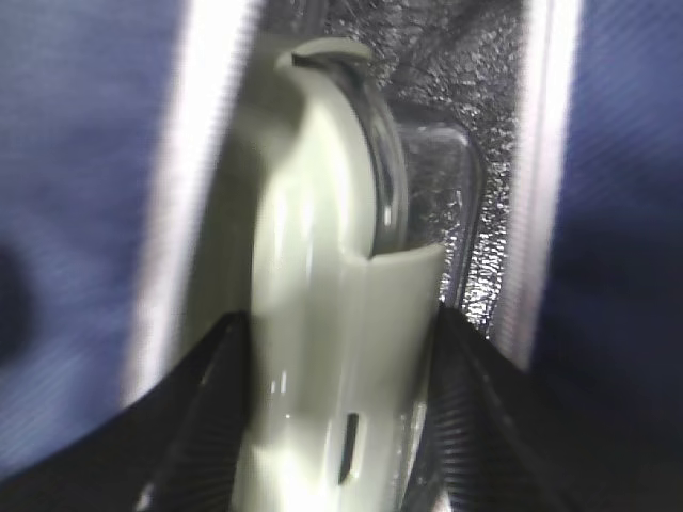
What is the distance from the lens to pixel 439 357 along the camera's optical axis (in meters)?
0.104

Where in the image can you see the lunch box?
(321, 321)

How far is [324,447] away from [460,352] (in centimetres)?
3.1

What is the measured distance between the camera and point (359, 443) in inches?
3.91

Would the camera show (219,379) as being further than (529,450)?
Yes

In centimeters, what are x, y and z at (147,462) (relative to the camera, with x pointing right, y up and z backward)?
(-2.4, -2.8, -6.5)

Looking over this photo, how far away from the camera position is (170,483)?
0.206 ft

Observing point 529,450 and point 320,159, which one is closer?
point 529,450

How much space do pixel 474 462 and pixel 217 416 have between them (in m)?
0.042

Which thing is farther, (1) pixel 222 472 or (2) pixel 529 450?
(1) pixel 222 472

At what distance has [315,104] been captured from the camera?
0.090 meters

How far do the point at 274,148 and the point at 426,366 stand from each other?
54 mm

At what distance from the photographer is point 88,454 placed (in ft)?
0.219

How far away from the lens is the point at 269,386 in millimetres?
102

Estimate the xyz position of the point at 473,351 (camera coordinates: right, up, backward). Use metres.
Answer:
(0.023, -0.021, -0.095)

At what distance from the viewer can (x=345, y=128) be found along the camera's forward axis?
0.289 feet

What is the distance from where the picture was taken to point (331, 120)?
8.8 cm
